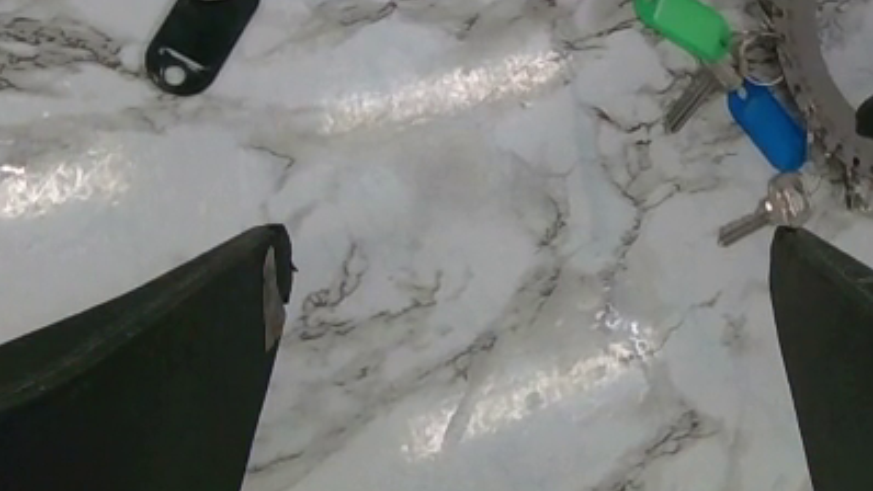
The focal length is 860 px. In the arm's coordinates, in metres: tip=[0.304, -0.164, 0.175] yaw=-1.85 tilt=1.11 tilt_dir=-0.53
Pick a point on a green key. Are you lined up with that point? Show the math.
Green key: pixel (667, 7)
Spot straight below the gripper: (334, 267)
Offset right in the image ≈ 0.130 m
Offset up in the image ≈ 0.108 m
Image right, in the arm's axes = (cos(yaw), sin(yaw)) = (cos(-1.85), sin(-1.85)) = (-0.276, -0.961)
Image up, in the arm's axes = (-sin(yaw), cos(yaw)) = (0.961, -0.276)
Move = offset right * image right + offset up * image up = 0.130 * (-0.276, -0.961) + 0.108 * (0.961, -0.276) = (0.068, -0.155) m
New position = tip + move = (0.304, -0.164) + (0.068, -0.155) = (0.372, -0.319) m
Distance to move = sqrt(0.068^2 + (-0.155)^2) = 0.169 m
Lined up (within 0.02 m)? 0.169 >= 0.02, so no
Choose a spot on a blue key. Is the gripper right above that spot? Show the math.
Blue key: pixel (755, 106)
Spot straight below the gripper: (334, 267)
Offset right in the image ≈ 0.175 m
Offset up in the image ≈ 0.071 m
Image right, in the arm's axes = (cos(yaw), sin(yaw)) = (cos(-1.85), sin(-1.85)) = (-0.276, -0.961)
Image up, in the arm's axes = (-sin(yaw), cos(yaw)) = (0.961, -0.276)
Move = offset right * image right + offset up * image up = 0.175 * (-0.276, -0.961) + 0.071 * (0.961, -0.276) = (0.020, -0.188) m
New position = tip + move = (0.304, -0.164) + (0.020, -0.188) = (0.324, -0.352) m
Distance to move = sqrt(0.020^2 + (-0.188)^2) = 0.189 m
Lined up (within 0.02 m)? 0.189 >= 0.02, so no
